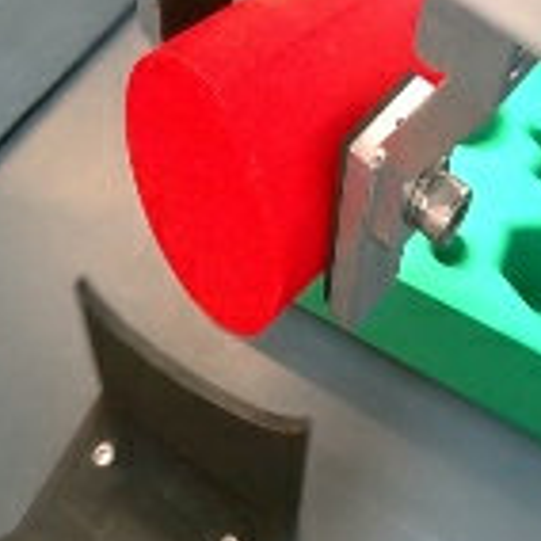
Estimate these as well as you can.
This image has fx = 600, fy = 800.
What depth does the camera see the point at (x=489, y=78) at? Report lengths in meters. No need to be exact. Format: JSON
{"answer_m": 0.10}
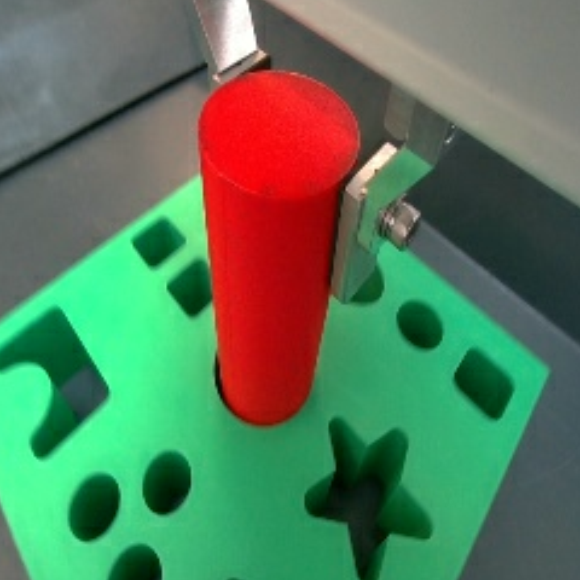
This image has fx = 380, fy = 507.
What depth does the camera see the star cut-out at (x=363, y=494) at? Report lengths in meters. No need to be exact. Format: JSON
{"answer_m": 0.22}
